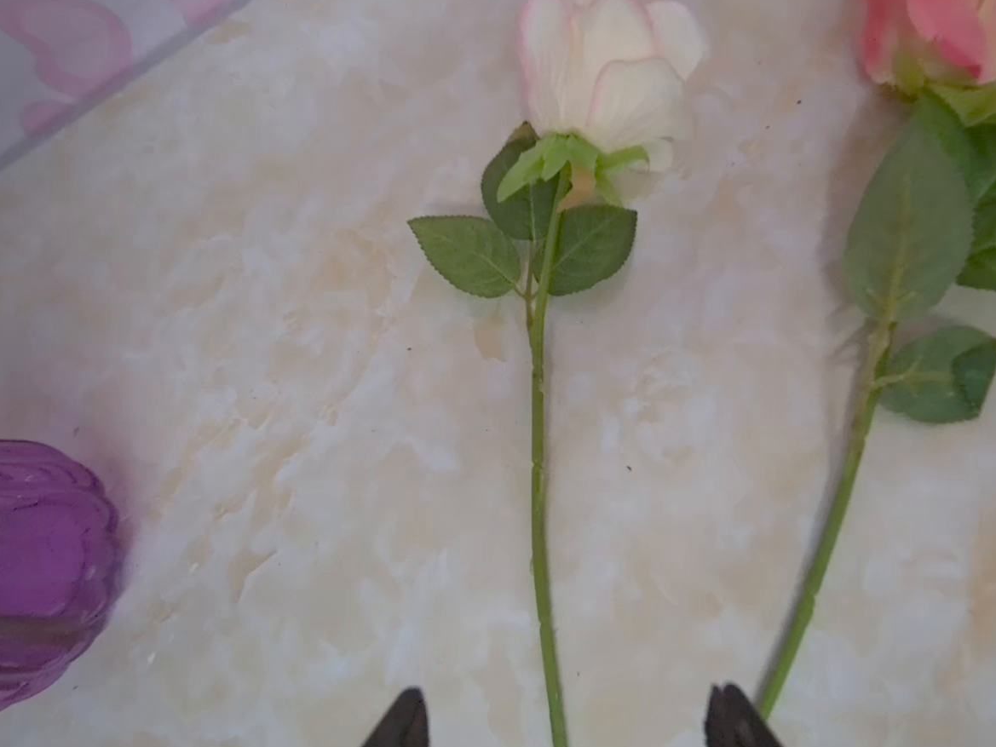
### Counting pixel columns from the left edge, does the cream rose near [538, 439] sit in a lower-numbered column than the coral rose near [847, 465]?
yes

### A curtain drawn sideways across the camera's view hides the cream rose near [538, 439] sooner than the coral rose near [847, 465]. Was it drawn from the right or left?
left

